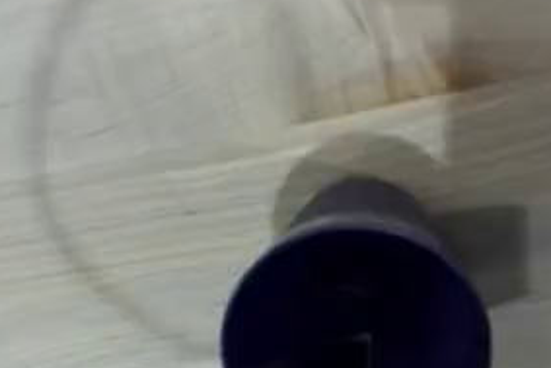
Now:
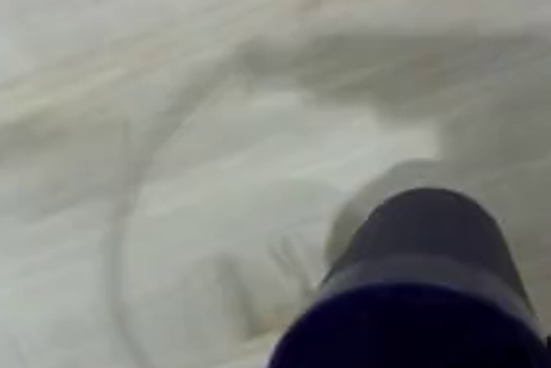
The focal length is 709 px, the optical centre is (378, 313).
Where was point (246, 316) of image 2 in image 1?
[301, 88]
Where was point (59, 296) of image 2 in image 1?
[36, 30]
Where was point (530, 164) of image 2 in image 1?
out of view
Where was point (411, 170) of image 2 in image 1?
out of view
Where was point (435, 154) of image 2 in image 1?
out of view
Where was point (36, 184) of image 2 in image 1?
out of view
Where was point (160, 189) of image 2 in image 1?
out of view
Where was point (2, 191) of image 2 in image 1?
out of view
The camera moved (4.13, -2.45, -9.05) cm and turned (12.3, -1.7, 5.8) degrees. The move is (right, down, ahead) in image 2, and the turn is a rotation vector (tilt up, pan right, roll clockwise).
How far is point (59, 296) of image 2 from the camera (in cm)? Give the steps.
In image 1: (36, 30)
Lens distortion: small
Without the rotation = (36, 30) rotated by (-12.3, 1.7, -5.8) degrees = (61, 229)
Disparity in y = 229 - 296 = -67 px
Pixels from centre = 229 - 313 = -84 px
Depth = (focal length × move down - pixels from centre × move ahead) / disparity = (709 × (-2.45) - (-84) × (-9.05)) / (-67) = (-1737.05 - 760.2) / (-67) = -2497.25 / (-67) = 37.3 cm
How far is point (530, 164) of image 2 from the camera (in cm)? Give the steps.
In image 1: out of view, so can't triangulate
Depth by eye ≈ 35.4 cm
